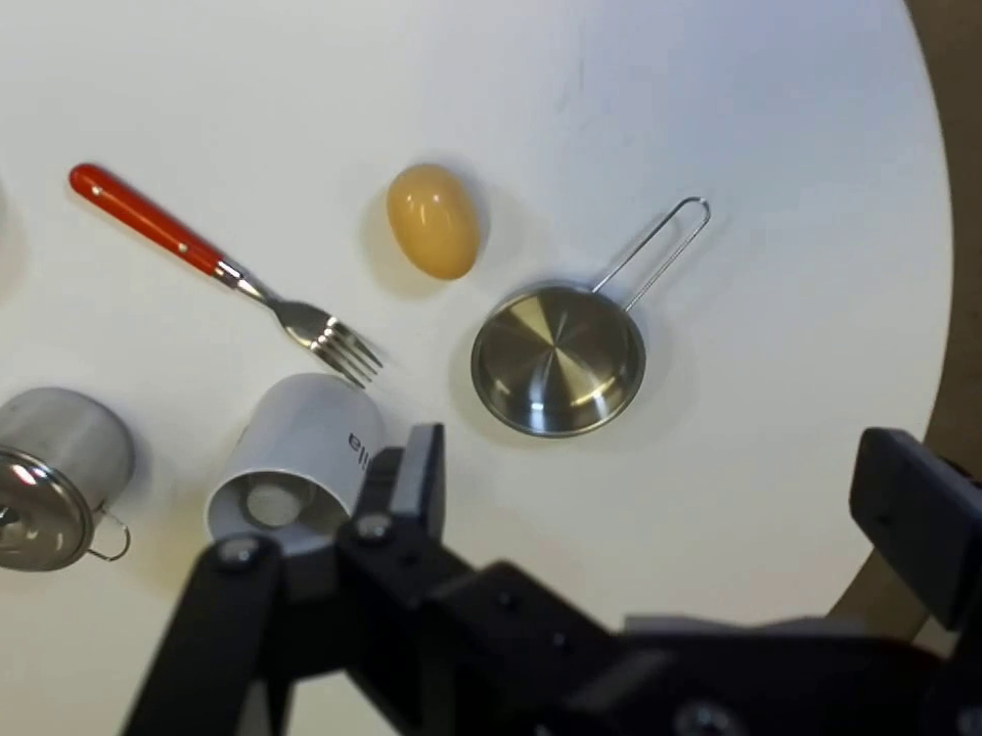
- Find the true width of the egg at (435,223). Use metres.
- Around 0.044 metres across.
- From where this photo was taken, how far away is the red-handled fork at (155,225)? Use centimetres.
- It's roughly 40.5 centimetres from the lens.
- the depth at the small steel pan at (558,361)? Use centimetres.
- Roughly 42.7 centimetres from the viewpoint.
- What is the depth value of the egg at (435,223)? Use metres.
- Looks like 0.376 metres.
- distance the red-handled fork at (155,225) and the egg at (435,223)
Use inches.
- 6.1 inches
